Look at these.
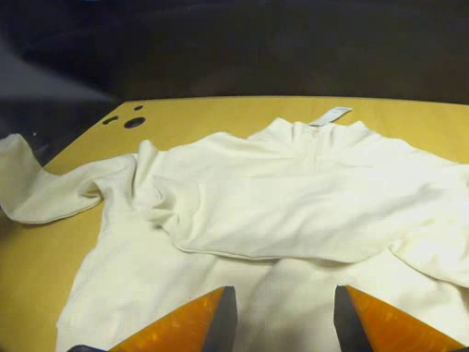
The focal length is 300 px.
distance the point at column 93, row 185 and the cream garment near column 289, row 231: Around 32.6cm
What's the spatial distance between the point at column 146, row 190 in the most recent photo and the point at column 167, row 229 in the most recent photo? Around 10.4cm
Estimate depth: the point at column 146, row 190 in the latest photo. Around 43.8cm
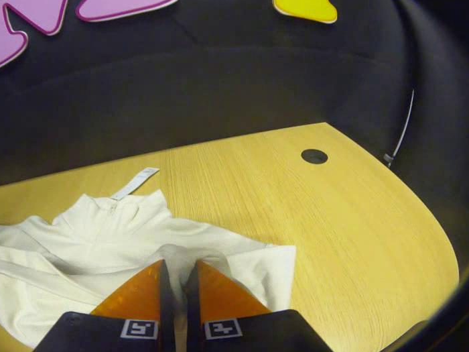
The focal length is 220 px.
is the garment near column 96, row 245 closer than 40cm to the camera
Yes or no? Yes
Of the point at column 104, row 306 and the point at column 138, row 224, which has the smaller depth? The point at column 104, row 306
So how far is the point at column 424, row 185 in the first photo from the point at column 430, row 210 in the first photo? Around 8.4cm
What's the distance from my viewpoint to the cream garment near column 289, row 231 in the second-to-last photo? Around 31.0cm
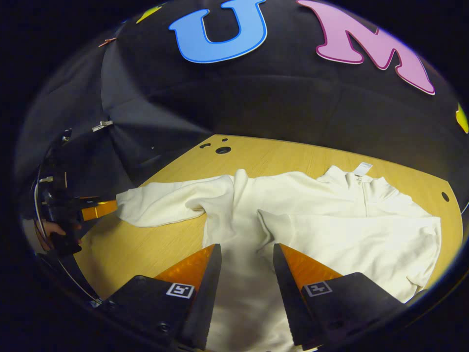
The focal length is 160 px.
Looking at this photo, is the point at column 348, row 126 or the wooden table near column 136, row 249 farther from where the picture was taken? The point at column 348, row 126
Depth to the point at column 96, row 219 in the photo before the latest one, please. Around 28.7cm
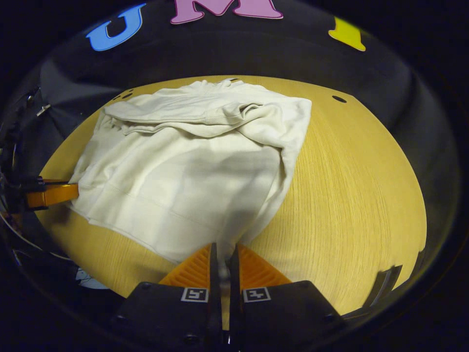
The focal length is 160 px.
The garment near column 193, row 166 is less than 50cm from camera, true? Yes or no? Yes
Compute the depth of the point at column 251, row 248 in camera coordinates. Around 14.2cm
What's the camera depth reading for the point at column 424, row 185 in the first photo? Around 33.5cm
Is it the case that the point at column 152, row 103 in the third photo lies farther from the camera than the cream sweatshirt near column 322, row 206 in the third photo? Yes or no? Yes
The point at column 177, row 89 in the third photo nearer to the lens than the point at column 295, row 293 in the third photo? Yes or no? No
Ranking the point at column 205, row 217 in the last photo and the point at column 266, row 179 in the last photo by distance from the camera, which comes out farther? The point at column 266, row 179 in the last photo
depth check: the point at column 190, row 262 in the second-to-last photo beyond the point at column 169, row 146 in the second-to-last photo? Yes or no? No
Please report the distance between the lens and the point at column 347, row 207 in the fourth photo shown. Around 16.4cm
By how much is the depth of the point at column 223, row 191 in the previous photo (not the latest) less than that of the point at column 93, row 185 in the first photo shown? 11.3cm
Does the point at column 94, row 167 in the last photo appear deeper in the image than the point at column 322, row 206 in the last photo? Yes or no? Yes
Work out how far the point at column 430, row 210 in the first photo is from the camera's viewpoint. Around 26.8cm
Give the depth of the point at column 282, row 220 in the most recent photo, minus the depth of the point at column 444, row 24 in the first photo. -23.2cm
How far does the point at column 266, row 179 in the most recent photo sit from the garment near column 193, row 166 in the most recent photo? Around 9.9cm
